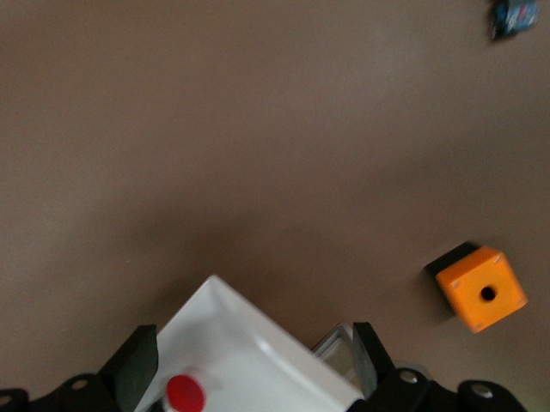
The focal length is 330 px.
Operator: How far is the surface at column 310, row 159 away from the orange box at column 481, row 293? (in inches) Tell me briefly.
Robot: About 10.7 in, straight-line.
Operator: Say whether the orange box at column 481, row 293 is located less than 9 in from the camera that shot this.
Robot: No
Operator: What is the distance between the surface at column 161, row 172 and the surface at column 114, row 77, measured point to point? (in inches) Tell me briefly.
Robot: About 5.0 in apart.
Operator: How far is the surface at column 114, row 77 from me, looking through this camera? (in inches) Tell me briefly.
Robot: Depth: 15.8 in.
